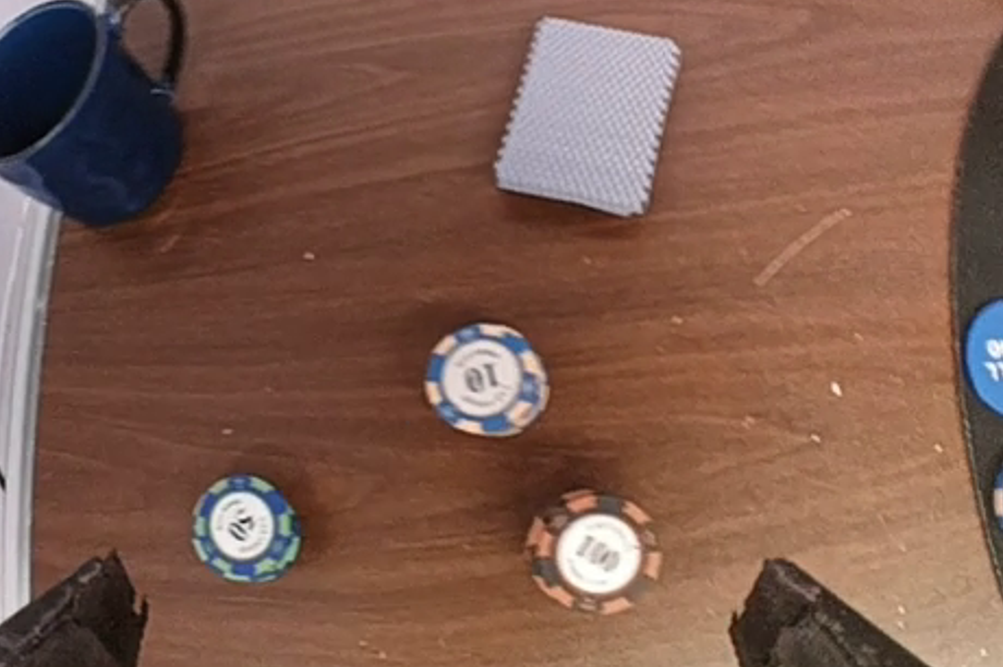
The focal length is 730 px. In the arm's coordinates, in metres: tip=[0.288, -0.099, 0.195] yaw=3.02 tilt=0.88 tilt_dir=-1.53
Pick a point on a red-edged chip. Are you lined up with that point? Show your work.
Red-edged chip: at (591, 552)
Going straight down, the gripper lands at: (529, 573)
Offset right in the picture ~ 0.023 m
Offset up in the picture ~ 0.008 m
Picture right, in the arm's axes = (cos(yaw), sin(yaw)) = (cos(3.02), sin(3.02)) = (-0.993, 0.121)
Picture up, in the arm's axes = (-sin(yaw), cos(yaw)) = (-0.121, -0.993)
Move = offset right * picture right + offset up * picture up = 0.023 * (-0.993, 0.121) + 0.008 * (-0.121, -0.993) = (-0.024, -0.005) m
Target = tip + move = (0.288, -0.099) + (-0.024, -0.005) = (0.264, -0.104) m
Length of the move = sqrt((-0.024)**2 + (-0.005)**2) = 0.025 m
Lined up (within 0.02 m)? 0.025 >= 0.02, so no
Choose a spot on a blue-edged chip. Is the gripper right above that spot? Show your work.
Blue-edged chip: at (482, 380)
Going straight down, the gripper lands at: (529, 573)
Offset right in the picture ~ -0.014 m
Offset up in the picture ~ 0.071 m
Picture right, in the arm's axes = (cos(yaw), sin(yaw)) = (cos(3.02), sin(3.02)) = (-0.993, 0.121)
Picture up, in the arm's axes = (-sin(yaw), cos(yaw)) = (-0.121, -0.993)
Move = offset right * picture right + offset up * picture up = -0.014 * (-0.993, 0.121) + 0.071 * (-0.121, -0.993) = (0.005, -0.072) m
Target = tip + move = (0.288, -0.099) + (0.005, -0.072) = (0.293, -0.171) m
Length of the move = sqrt(0.005**2 + (-0.072)**2) = 0.072 m
Lined up (within 0.02 m)? 0.072 >= 0.02, so no
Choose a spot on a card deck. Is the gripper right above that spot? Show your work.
Card deck: at (587, 114)
Going straight down, the gripper lands at: (529, 573)
Offset right in the picture ~ 0.033 m
Offset up in the picture ~ 0.182 m
Picture right, in the arm's axes = (cos(yaw), sin(yaw)) = (cos(3.02), sin(3.02)) = (-0.993, 0.121)
Picture up, in the arm's axes = (-sin(yaw), cos(yaw)) = (-0.121, -0.993)
Move = offset right * picture right + offset up * picture up = 0.033 * (-0.993, 0.121) + 0.182 * (-0.121, -0.993) = (-0.055, -0.177) m
Target = tip + move = (0.288, -0.099) + (-0.055, -0.177) = (0.233, -0.276) m
Length of the move = sqrt((-0.055)**2 + (-0.177)**2) = 0.185 m
Lined up (within 0.02 m)? 0.185 >= 0.02, so no
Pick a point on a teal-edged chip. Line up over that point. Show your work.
Teal-edged chip: at (243, 526)
Going straight down, the gripper lands at: (529, 573)
Offset right in the picture ~ -0.107 m
Offset up in the picture ~ 0.016 m
Picture right, in the arm's axes = (cos(yaw), sin(yaw)) = (cos(3.02), sin(3.02)) = (-0.993, 0.121)
Picture up, in the arm's axes = (-sin(yaw), cos(yaw)) = (-0.121, -0.993)
Move = offset right * picture right + offset up * picture up = -0.107 * (-0.993, 0.121) + 0.016 * (-0.121, -0.993) = (0.104, -0.029) m
Target = tip + move = (0.288, -0.099) + (0.104, -0.029) = (0.392, -0.128) m
Length of the move = sqrt(0.104**2 + (-0.029)**2) = 0.108 m
Lined up before the move (within 0.02 m)? 0.108 >= 0.02, so no
